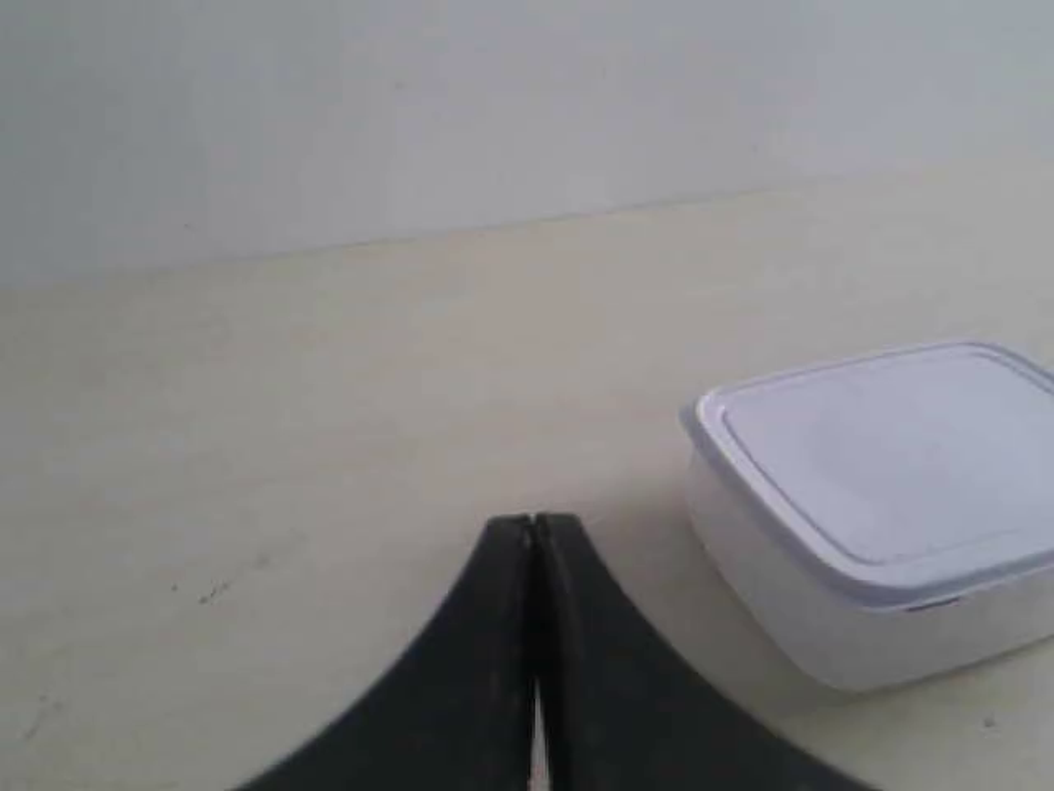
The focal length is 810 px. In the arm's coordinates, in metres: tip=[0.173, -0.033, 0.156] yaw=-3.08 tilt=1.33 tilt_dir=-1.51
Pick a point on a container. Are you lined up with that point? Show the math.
Container: at (881, 496)
Where the gripper would land, going straight down: below the image
Offset right in the image ≈ 0.142 m
Offset up in the image ≈ 0.154 m
Image right, in the arm's axes = (cos(yaw), sin(yaw)) = (cos(-3.08), sin(-3.08)) = (-0.998, -0.062)
Image up, in the arm's axes = (-sin(yaw), cos(yaw)) = (0.062, -0.998)
Move = offset right × image right + offset up × image up = 0.142 × (-0.998, -0.062) + 0.154 × (0.062, -0.998) = (-0.132, -0.162) m
Goal = tip + move = (0.173, -0.033) + (-0.132, -0.162) = (0.041, -0.195) m
Length of the move = √((-0.132)² + (-0.162)²) = 0.209 m
Lined up (within 0.02 m)? 0.209 ≥ 0.02, so no
